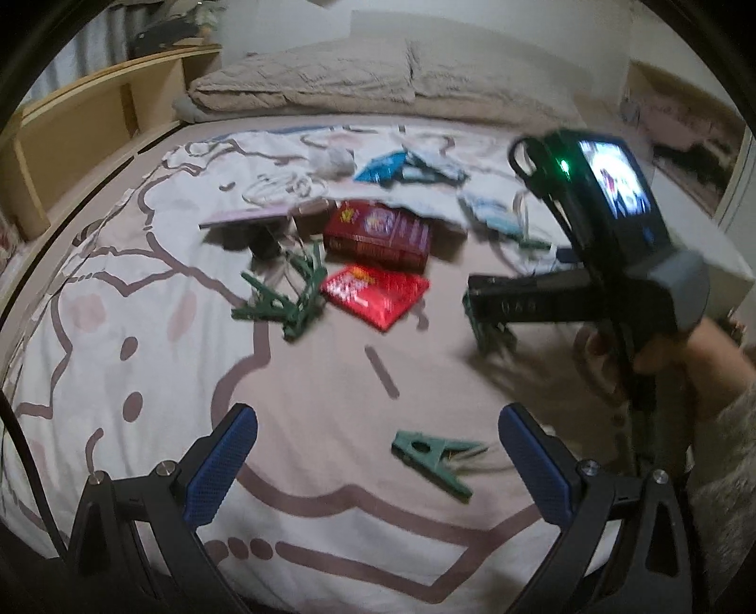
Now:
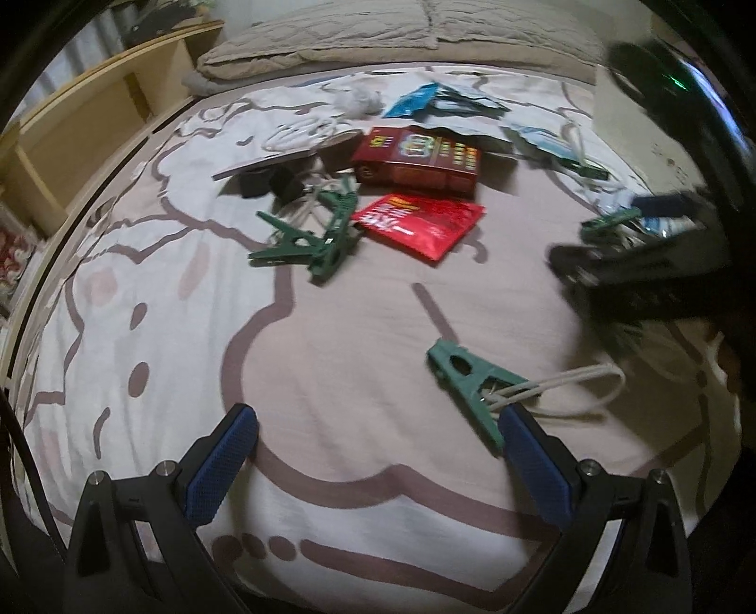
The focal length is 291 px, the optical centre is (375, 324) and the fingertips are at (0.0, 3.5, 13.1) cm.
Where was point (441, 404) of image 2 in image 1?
[385, 442]
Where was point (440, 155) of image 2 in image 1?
[398, 233]
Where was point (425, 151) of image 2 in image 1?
[386, 229]
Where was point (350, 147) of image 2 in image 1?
[323, 219]
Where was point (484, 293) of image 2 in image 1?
[421, 357]
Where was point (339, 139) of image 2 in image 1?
[314, 207]
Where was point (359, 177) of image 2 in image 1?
[327, 245]
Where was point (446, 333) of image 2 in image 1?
[391, 389]
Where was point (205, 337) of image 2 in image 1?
[194, 378]
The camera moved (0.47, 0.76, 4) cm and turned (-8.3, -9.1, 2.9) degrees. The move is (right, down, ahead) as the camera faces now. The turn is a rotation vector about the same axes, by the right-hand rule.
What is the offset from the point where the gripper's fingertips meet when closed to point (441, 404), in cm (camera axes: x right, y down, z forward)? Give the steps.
Match in image 1: (385, 442)
Lens distortion: too large to triangulate
Estimated depth ≈ 11.5 cm
Right of the camera ≈ 2.7 cm
Down from the camera ≈ 3.3 cm
Offset = (right, down, depth) - fingertips = (2.7, 3.3, 11.5) - (0.0, 3.5, 13.1) = (2.7, -0.2, -1.6) cm
If I closed now, would that point be between the fingertips? maybe
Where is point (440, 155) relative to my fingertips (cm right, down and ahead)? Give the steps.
Match in image 1: (398, 233)
Lens distortion: too large to triangulate
Estimated depth ≈ 17.3 cm
Right of the camera ≈ 4.5 cm
Down from the camera ≈ -11.7 cm
Offset = (right, down, depth) - fingertips = (4.5, -11.7, 17.3) - (0.0, 3.5, 13.1) = (4.5, -15.2, 4.2) cm
If I closed now, would that point be between the fingertips? no
